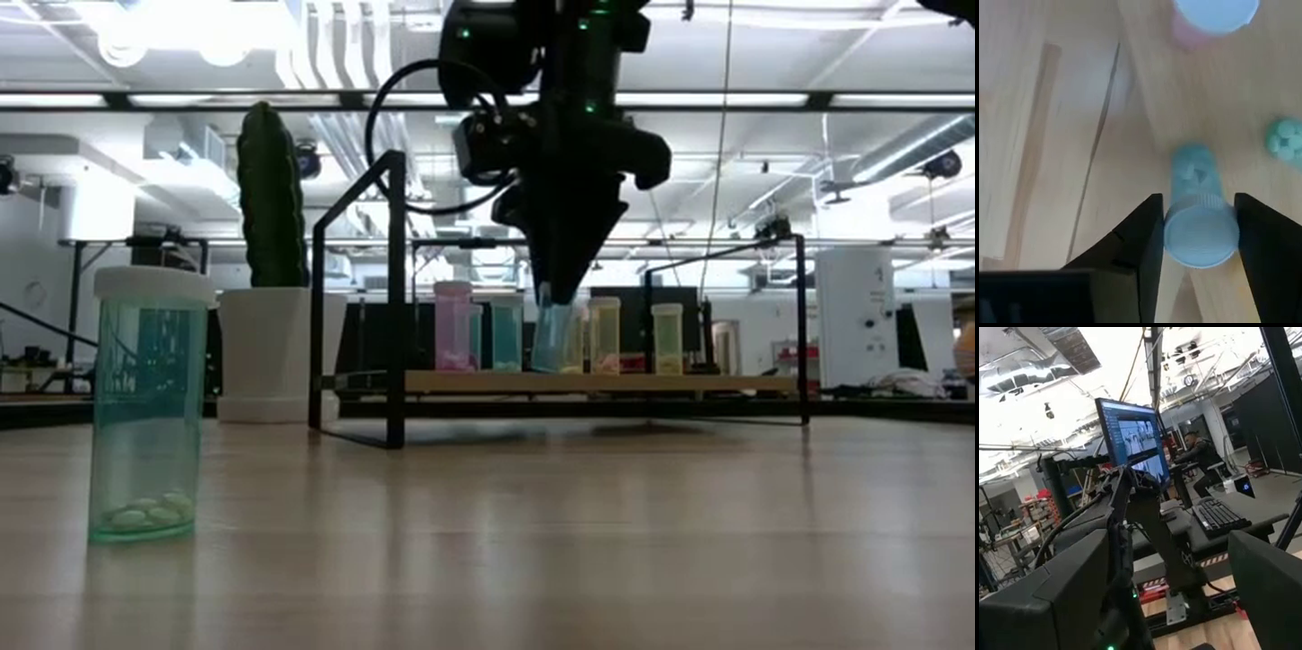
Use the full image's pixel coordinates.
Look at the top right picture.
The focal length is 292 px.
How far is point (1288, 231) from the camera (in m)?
0.076
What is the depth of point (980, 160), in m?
0.188
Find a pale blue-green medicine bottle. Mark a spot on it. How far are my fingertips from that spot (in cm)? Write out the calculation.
Where the fingertips would meet: at (1206, 207), depth ~ 10.9 cm
Pale blue-green medicine bottle: at (1200, 225), depth ~ 9.5 cm
Forward = object depth - fingertip depth = 9.5 - 10.9 = -1.4 cm
Right of the fingertips ~ -0.3 cm
Down from the fingertips ~ 0.4 cm
Distance = sqrt(forward**2 + right**2 + down**2) = sqrt((-1.4)**2 + (-0.3)**2 + 0.4**2) = 1.5 cm
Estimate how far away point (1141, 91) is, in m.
0.145
